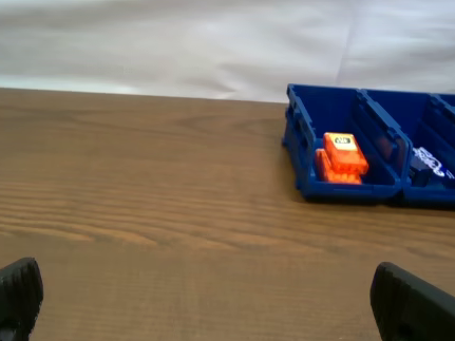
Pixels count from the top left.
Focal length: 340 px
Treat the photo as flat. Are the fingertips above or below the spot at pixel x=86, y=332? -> above
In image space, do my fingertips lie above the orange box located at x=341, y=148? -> no
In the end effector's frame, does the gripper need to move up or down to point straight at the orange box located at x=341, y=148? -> down
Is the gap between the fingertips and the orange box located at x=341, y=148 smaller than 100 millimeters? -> no
